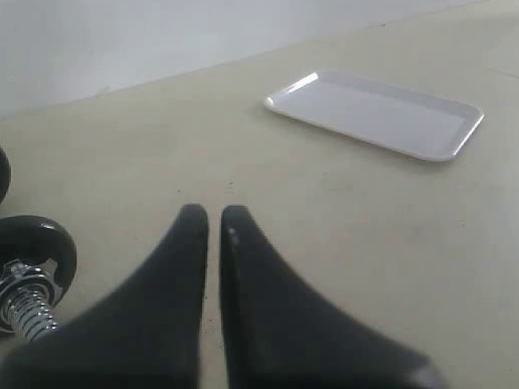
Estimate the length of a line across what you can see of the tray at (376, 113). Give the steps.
Physical span ≈ 23.5 cm
Edges: (279, 90), (469, 138)
Apparent span = sqrt((469 - 279)^2 + (138 - 90)^2) = 196 px
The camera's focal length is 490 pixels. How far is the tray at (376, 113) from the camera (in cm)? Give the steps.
Distance = focal length * physical span / apparent span = 490 * 23.5 / 196 = 58.8 cm
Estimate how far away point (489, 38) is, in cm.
90.3
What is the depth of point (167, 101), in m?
0.619
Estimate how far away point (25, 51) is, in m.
0.543
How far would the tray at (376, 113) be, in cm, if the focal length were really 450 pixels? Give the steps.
Distance = focal length * physical span / apparent span = 450 * 23.5 / 196 = 54.0 cm
